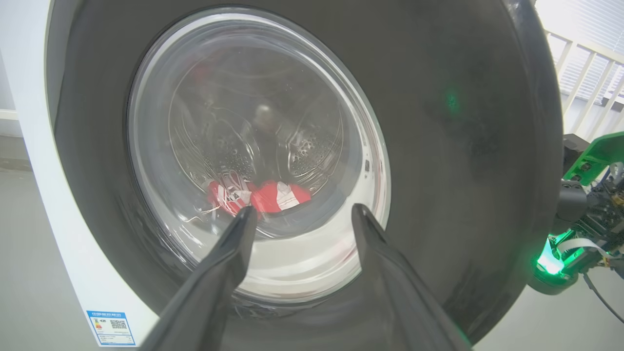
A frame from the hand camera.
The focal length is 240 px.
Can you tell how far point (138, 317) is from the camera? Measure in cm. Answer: Maybe 45.0 cm.
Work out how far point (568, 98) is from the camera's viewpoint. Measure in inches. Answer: About 58.2 in.
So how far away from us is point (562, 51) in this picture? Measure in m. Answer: Roughly 1.281 m from the viewpoint.
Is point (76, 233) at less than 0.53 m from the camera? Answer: Yes.
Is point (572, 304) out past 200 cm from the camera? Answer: No.
